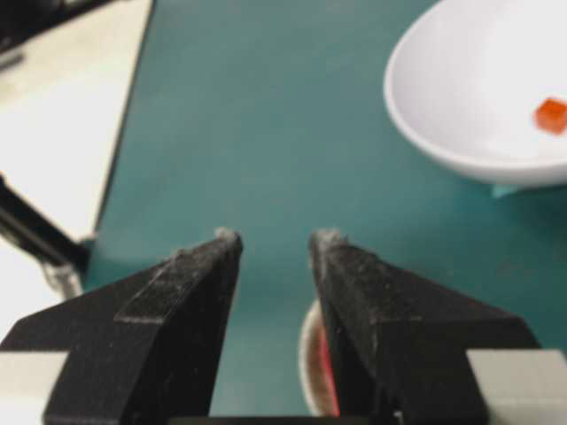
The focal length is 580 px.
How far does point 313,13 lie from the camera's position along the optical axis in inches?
20.09

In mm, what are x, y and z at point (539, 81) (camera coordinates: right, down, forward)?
(151, -81, 334)

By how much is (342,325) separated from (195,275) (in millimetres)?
35

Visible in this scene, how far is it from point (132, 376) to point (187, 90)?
1.554ft

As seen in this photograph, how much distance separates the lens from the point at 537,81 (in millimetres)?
335

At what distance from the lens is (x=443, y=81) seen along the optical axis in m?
0.344

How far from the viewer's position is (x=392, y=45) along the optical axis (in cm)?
43.8

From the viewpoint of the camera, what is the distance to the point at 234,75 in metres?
0.507

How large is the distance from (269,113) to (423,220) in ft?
0.566

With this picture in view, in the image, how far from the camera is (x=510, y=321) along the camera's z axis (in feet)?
0.274

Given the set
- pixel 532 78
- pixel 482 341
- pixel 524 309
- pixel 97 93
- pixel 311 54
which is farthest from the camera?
pixel 97 93

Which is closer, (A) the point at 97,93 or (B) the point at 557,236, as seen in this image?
(B) the point at 557,236

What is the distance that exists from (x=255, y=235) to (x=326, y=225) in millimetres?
51

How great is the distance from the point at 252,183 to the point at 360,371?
1.011 ft

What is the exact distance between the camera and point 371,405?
110 millimetres

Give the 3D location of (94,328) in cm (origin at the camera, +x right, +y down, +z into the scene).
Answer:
(-2.7, 1.6, 8.4)

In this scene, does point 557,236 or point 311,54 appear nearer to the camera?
point 557,236

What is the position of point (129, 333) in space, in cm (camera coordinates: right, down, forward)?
(-2.1, 1.6, 8.2)

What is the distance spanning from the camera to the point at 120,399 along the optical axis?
0.249 feet

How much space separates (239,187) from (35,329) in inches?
13.47

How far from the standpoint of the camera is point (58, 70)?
2.197 feet

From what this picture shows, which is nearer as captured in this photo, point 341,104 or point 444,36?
point 444,36

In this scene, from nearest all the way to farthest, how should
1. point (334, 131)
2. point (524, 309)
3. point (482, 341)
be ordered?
1. point (482, 341)
2. point (524, 309)
3. point (334, 131)
